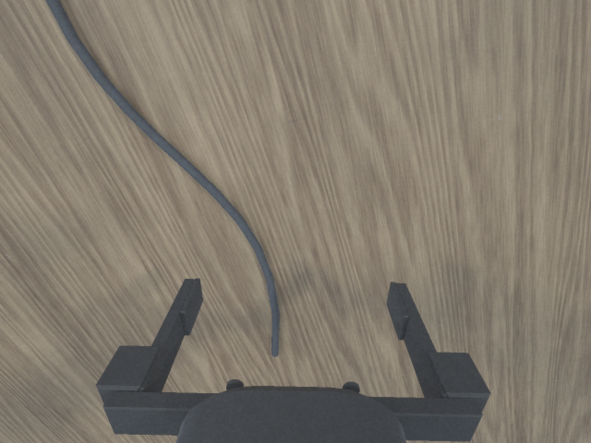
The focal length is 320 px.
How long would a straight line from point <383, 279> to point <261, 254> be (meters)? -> 0.087 m
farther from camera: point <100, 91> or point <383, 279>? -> point <383, 279>
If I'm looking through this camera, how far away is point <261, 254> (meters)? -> 0.212 m
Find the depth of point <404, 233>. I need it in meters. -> 0.210 m
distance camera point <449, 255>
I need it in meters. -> 0.217 m
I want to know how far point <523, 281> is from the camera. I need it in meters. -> 0.225 m
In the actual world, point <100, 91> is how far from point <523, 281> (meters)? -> 0.291 m
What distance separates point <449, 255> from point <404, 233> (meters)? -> 0.037 m
